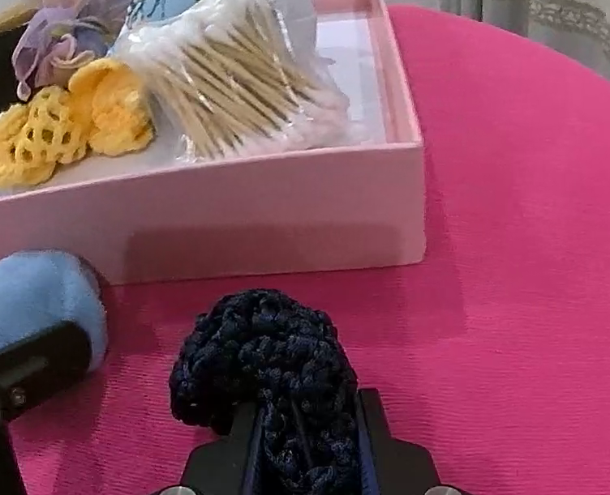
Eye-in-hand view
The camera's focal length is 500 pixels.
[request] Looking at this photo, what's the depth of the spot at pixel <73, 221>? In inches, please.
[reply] 6.0 in.
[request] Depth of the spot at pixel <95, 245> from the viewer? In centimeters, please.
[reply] 16.1 cm.
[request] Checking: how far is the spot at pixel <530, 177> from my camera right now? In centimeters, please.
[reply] 18.6 cm.
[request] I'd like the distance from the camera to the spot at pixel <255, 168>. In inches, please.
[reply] 5.4 in.
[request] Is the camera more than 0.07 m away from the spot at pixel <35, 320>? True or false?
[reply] True.
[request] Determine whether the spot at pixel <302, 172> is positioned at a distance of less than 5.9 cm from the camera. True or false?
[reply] False.
